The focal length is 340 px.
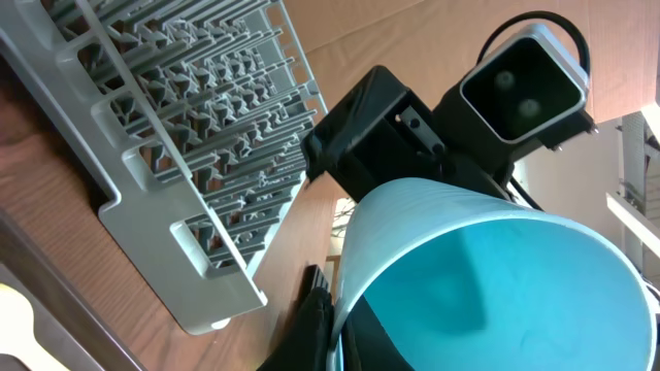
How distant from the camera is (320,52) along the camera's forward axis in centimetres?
79.7

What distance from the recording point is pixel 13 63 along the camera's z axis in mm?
242

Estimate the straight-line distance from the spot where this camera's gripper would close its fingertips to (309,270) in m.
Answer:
0.581

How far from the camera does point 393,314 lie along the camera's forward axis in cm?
13.1

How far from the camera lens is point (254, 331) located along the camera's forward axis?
0.448m

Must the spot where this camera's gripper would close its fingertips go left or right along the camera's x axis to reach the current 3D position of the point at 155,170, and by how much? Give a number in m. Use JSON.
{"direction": "left", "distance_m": 0.146}

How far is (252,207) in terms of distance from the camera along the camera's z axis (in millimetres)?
474

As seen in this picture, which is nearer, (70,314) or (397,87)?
(397,87)

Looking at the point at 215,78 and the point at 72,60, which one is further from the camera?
the point at 215,78

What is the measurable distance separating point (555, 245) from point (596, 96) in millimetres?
876

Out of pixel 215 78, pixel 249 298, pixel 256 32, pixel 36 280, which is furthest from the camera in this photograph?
pixel 256 32

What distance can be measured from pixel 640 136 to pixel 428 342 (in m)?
3.894

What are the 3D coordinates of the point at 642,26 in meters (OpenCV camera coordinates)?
(0.633, -0.326, 0.679)

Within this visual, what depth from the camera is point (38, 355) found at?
222mm

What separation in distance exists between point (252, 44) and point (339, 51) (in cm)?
25.1

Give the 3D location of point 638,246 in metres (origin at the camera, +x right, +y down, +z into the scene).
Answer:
(3.061, 0.610, 3.315)

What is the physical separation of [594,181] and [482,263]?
3985mm

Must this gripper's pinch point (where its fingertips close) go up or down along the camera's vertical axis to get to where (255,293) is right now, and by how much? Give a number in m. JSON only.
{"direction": "down", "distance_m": 0.066}

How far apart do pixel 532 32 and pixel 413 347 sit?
0.468 ft

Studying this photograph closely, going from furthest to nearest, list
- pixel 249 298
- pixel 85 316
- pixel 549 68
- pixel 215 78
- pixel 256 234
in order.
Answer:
1. pixel 215 78
2. pixel 256 234
3. pixel 249 298
4. pixel 85 316
5. pixel 549 68

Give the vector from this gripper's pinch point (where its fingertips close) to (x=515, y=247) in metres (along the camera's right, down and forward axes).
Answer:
(0.058, -0.014, 0.010)

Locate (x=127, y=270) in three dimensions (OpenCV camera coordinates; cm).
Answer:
(-18.8, 7.7, 30.3)

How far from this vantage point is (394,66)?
78.4 centimetres

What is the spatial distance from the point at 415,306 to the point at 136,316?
0.277 metres

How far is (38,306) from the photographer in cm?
23.2

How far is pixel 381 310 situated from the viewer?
13.2 centimetres
